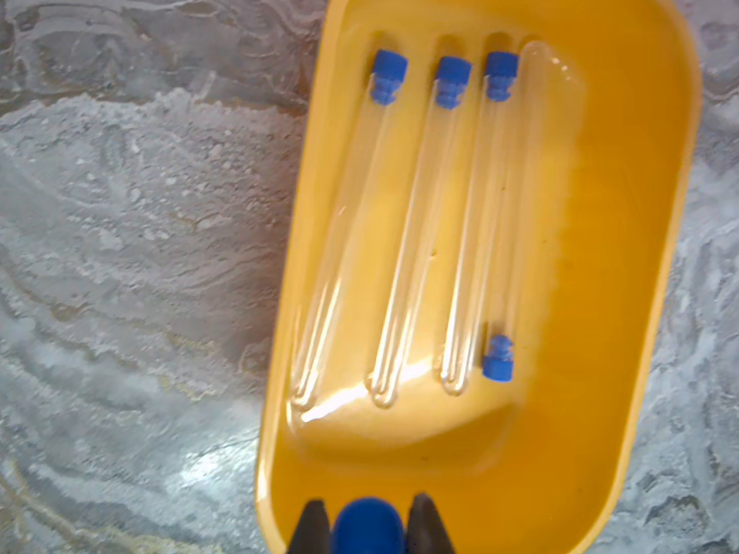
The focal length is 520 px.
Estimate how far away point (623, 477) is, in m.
0.230
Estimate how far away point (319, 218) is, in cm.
23.8
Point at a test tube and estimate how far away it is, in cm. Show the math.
Location: (388, 68)
Opposite edges: (295, 406), (392, 51)
Apparent size = √((392 − 295)² + (406 − 51)²) = 368 px
Actual size ≈ 15.8 cm
Distance = focal length × actual size ÷ apparent size = 520 × 15.8 ÷ 368 = 22.3 cm
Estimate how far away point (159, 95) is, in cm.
21.9
